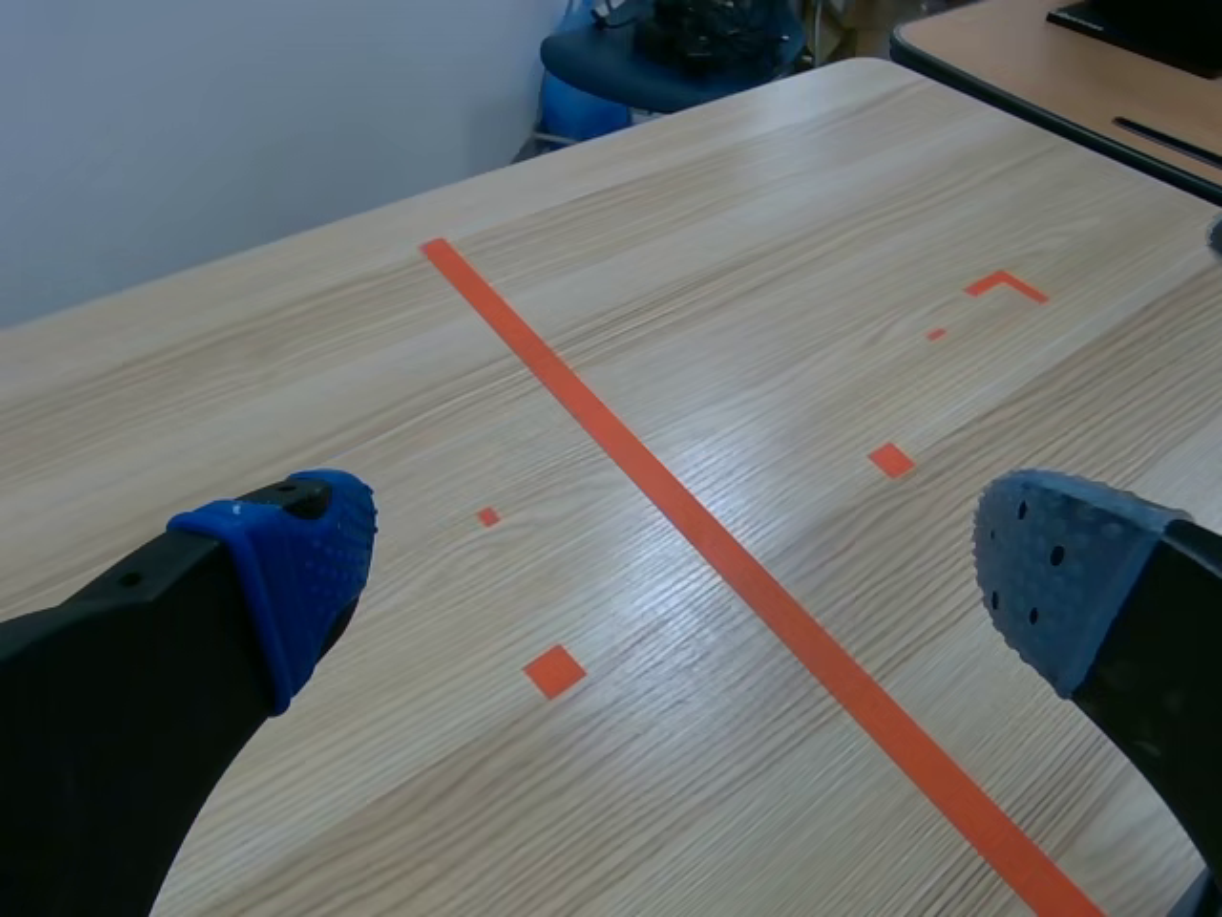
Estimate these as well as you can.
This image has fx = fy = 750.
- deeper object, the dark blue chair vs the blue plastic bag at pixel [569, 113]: The blue plastic bag.
